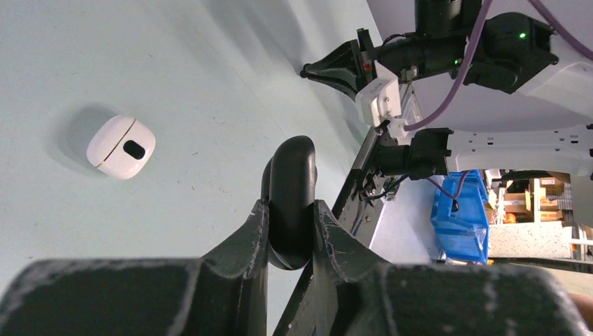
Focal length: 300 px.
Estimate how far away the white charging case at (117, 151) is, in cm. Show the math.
True size ≈ 5.3 cm
Edge pixels: (102, 172), (140, 122)
Size in the image = sqrt((140 - 102)^2 + (172 - 122)^2) = 63 px
Depth = focal length * true size / size in the image = 300 * 5.3 / 63 = 25.2 cm
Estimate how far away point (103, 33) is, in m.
0.269
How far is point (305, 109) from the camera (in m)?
0.482
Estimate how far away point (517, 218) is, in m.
3.750
